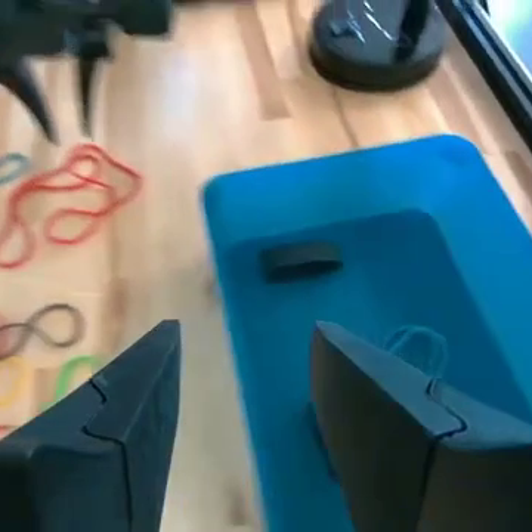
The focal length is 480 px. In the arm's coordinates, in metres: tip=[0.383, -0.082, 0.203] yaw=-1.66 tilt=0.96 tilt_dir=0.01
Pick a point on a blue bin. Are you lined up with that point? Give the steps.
Blue bin: pixel (444, 272)
Where the gripper would land, going straight down: (274, 492)
Error right in the image ≈ 0.131 m
Error up in the image ≈ 0.140 m
Image right, in the arm's axes = (cos(yaw), sin(yaw)) = (cos(-1.66), sin(-1.66)) = (-0.089, -0.996)
Image up, in the arm's axes = (-sin(yaw), cos(yaw)) = (0.996, -0.089)
Move = error right × image right + error up × image up = 0.131 × (-0.089, -0.996) + 0.140 × (0.996, -0.089) = (0.128, -0.143) m
Target = tip + move = (0.383, -0.082) + (0.128, -0.143) = (0.511, -0.225) m
Length of the move = √(0.128² + (-0.143)²) = 0.192 m
Lined up (within 0.02 m)? 0.192 ≥ 0.02, so no
